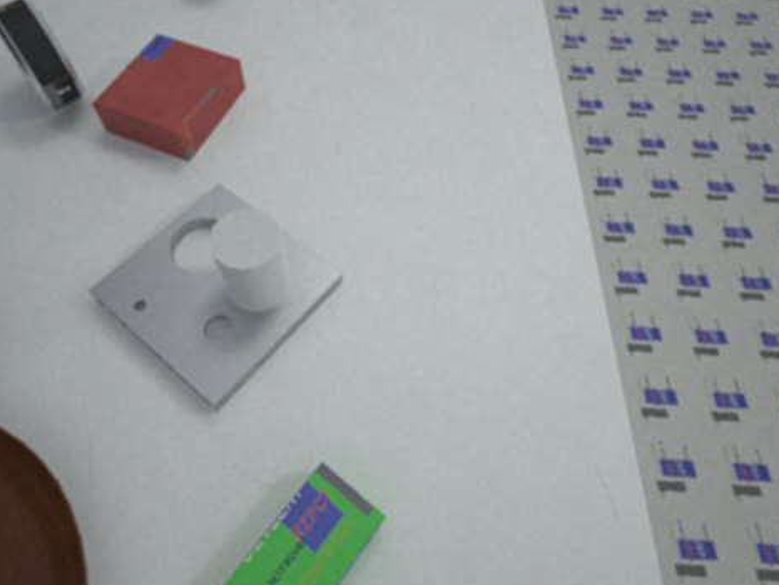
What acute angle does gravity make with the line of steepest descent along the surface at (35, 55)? ~34 degrees
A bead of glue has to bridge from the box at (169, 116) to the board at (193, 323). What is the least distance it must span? ~4.4 cm
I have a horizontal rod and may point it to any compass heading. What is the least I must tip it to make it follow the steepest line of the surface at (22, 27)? ~25 degrees
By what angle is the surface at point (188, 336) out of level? ~0 degrees
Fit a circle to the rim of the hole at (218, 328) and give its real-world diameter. ~2.0 cm
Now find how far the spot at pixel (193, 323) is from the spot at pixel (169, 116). ~17.9 cm
